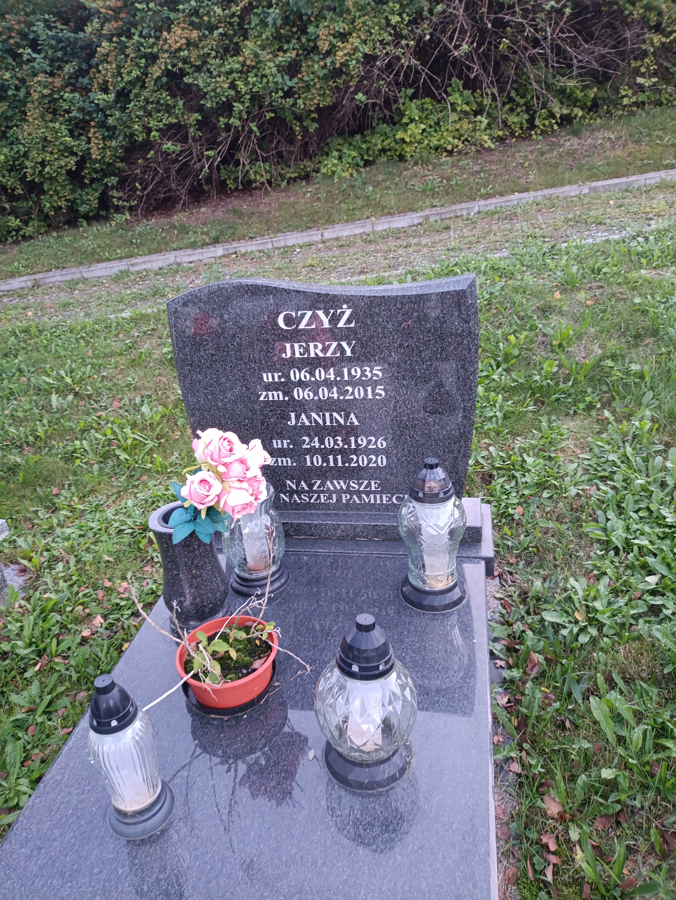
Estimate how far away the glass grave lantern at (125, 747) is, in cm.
97.6
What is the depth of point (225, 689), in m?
1.191
